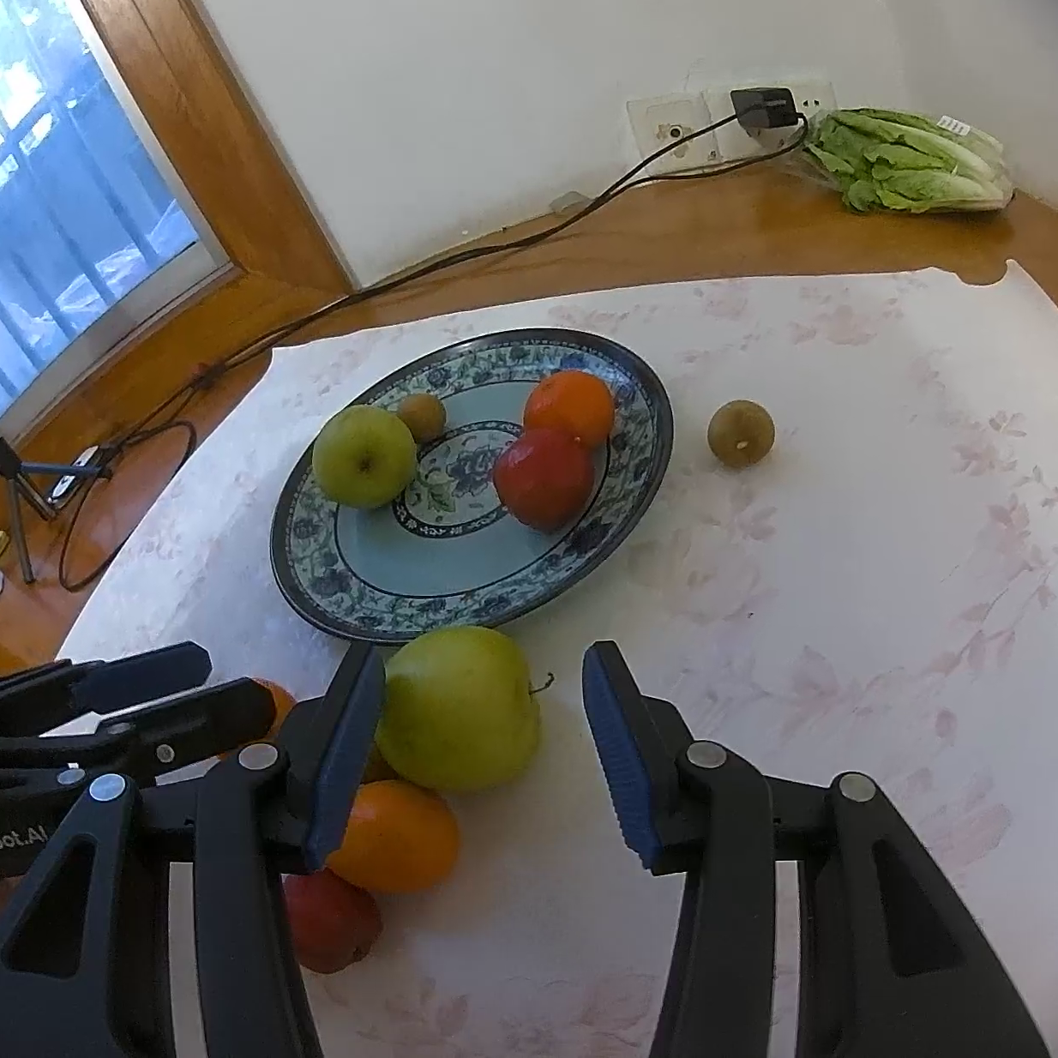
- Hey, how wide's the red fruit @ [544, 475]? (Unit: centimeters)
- 3.2 centimeters
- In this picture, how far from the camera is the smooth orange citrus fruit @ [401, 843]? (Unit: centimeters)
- 10.9 centimeters
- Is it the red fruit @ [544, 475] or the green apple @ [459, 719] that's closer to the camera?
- the green apple
